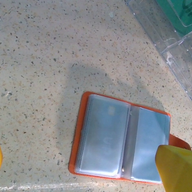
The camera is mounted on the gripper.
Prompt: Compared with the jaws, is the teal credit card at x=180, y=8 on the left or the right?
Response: Right.

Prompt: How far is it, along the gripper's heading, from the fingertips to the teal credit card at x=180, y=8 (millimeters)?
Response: 203 millimetres.

